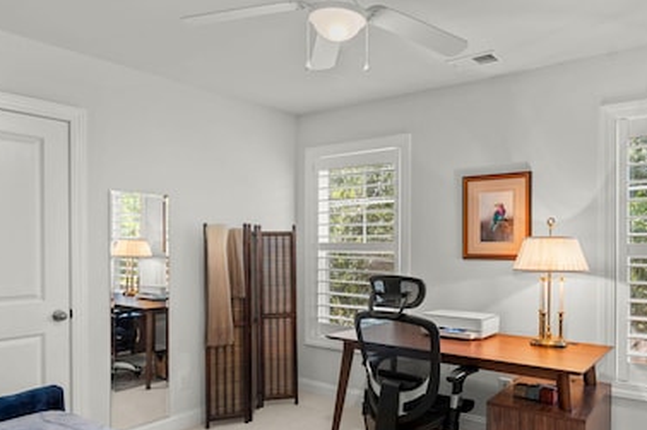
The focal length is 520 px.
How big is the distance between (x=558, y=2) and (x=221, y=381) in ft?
10.7

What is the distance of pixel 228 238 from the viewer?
4.05 m

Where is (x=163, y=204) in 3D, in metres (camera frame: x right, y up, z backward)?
(-1.12, 0.06, -3.74)

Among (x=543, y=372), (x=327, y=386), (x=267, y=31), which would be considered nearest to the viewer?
(x=543, y=372)

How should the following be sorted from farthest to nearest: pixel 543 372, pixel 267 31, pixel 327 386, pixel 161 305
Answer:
1. pixel 327 386
2. pixel 161 305
3. pixel 267 31
4. pixel 543 372

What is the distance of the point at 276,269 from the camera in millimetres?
4303

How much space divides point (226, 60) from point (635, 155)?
258cm

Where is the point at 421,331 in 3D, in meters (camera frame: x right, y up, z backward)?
(0.50, -0.59, -2.53)

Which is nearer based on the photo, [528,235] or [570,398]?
[570,398]

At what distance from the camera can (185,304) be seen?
3.84m

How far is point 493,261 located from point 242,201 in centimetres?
205

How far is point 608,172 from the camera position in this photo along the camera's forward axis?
306cm

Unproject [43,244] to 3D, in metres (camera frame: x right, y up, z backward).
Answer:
(-1.62, -0.18, -3.13)

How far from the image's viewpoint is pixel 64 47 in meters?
3.26

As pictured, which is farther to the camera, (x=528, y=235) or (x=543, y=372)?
(x=528, y=235)

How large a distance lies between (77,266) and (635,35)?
3511 mm

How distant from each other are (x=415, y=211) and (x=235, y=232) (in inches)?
55.3

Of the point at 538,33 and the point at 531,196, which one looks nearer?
the point at 538,33

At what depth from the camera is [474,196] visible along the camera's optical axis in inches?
142

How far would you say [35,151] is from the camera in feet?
10.3

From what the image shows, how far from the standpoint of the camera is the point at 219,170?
13.6ft

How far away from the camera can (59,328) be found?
3166 mm

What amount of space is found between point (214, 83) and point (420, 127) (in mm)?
1552
